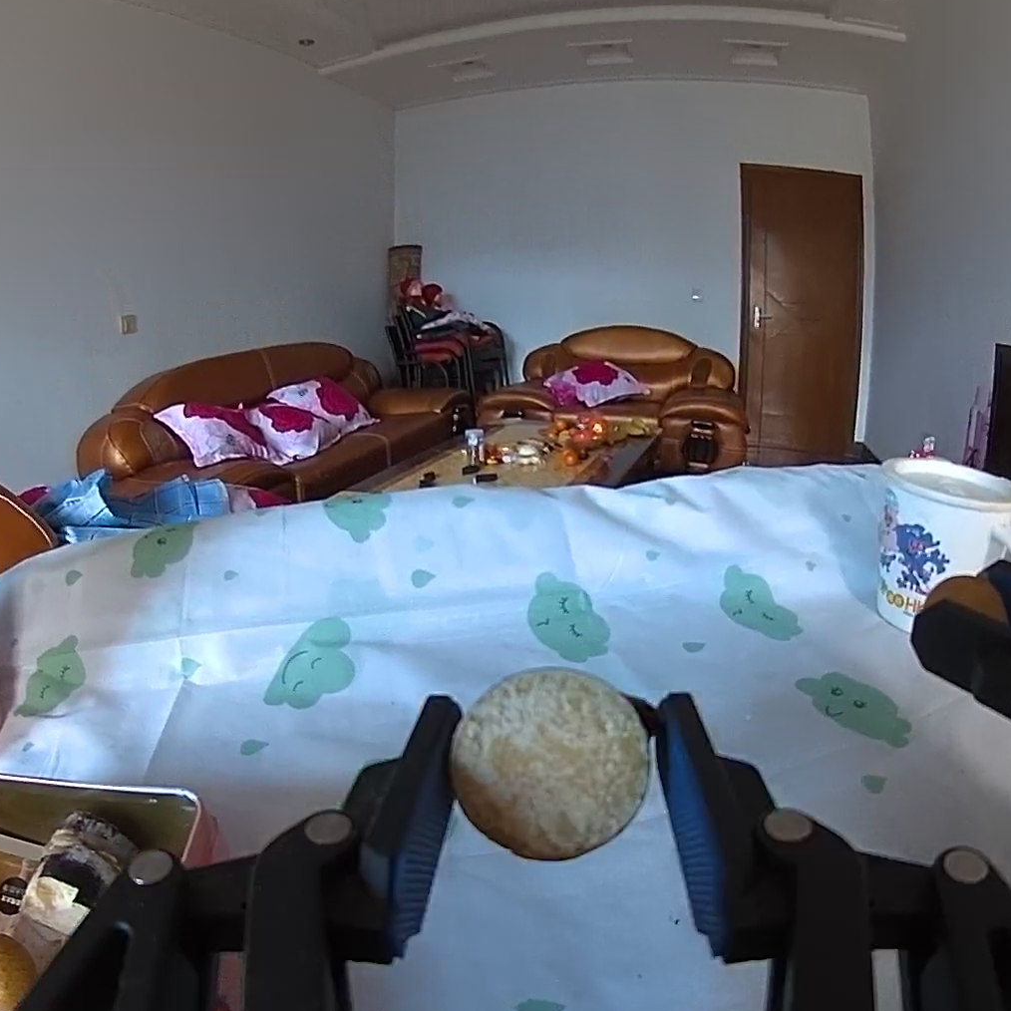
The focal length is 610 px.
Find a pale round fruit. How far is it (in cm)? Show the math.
Pixel: (550, 750)
Opposite edges: (451, 764), (648, 764)
Span in the image = 648 − 451 = 197 px
Actual span ≈ 3.3 cm
Depth = focal length × actual span / span in the image = 610 × 3.3 / 197 = 10.2 cm
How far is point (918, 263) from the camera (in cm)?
272.5
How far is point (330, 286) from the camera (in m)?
3.522
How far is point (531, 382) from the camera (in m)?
3.729
